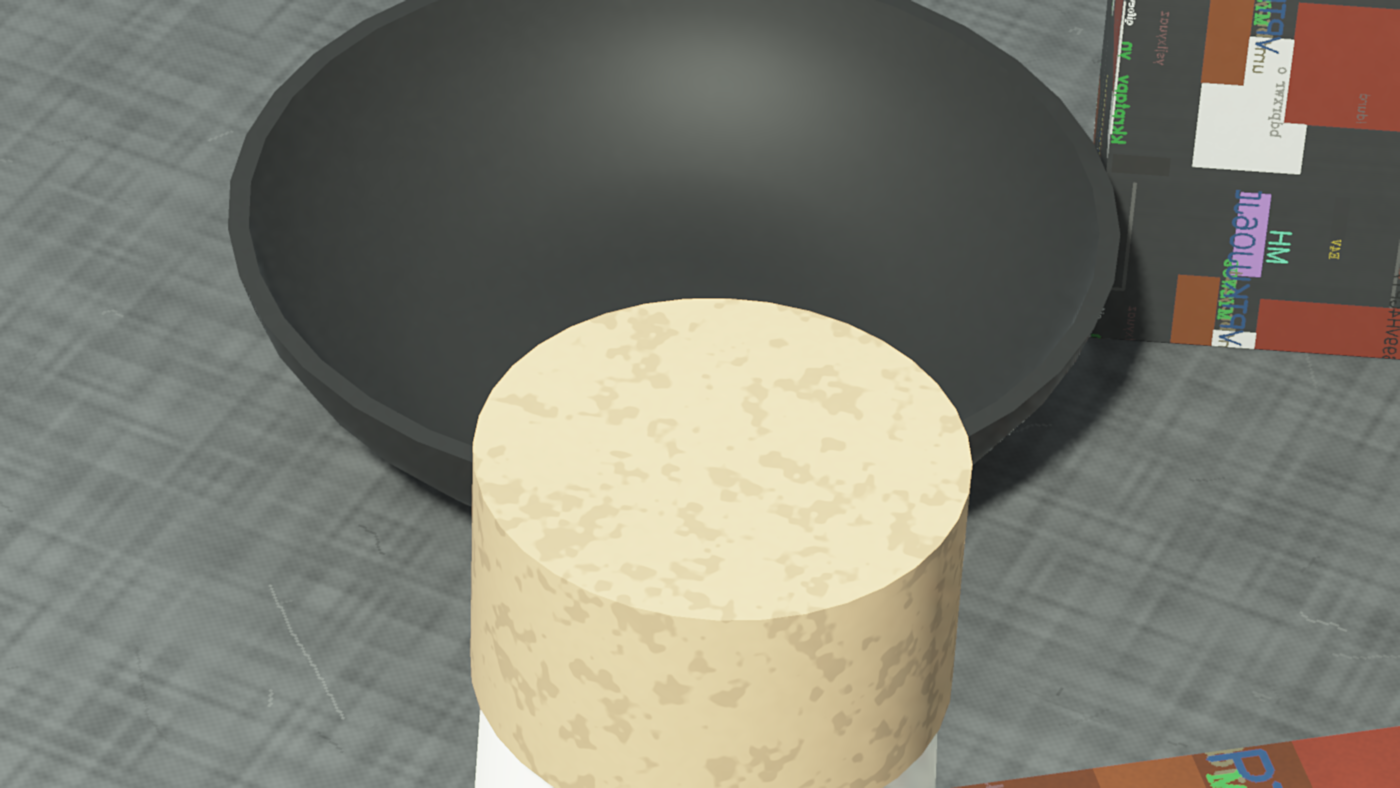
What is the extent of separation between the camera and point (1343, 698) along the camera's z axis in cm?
75.8

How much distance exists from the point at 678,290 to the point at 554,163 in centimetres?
3.1

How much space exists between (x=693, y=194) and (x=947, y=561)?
510 millimetres

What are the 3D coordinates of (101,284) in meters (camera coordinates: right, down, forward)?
(-0.090, -0.017, 0.820)

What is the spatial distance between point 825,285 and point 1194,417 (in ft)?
0.20

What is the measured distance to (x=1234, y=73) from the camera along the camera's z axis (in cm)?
78.5

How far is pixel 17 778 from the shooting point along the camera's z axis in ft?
2.42

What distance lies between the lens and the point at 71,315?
0.81 metres

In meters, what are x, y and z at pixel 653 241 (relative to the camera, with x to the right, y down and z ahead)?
(-0.007, -0.023, 0.826)

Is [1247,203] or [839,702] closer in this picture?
[839,702]

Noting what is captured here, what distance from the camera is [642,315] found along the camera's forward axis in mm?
337

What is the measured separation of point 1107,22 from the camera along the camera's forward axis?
83.3cm

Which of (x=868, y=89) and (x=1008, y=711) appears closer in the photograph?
(x=1008, y=711)

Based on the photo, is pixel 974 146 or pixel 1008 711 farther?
pixel 974 146

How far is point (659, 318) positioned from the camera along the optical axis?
0.34 meters

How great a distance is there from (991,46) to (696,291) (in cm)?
5.8

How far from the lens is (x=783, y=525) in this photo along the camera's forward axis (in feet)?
1.06

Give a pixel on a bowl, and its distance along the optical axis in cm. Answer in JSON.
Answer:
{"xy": [658, 187], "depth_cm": 83.3}
